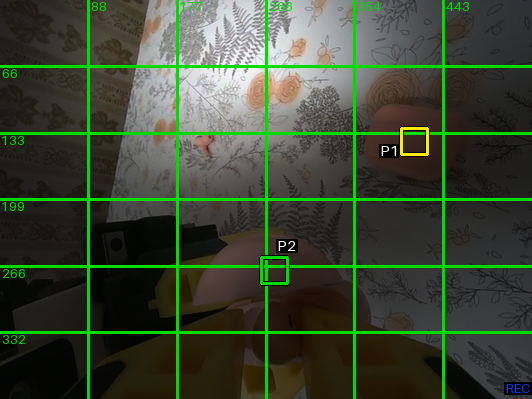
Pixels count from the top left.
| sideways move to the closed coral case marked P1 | 0.091m to the right |
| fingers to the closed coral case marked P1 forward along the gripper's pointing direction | 0.128m |
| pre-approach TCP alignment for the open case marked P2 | 0.000m to the right, 0.020m up |
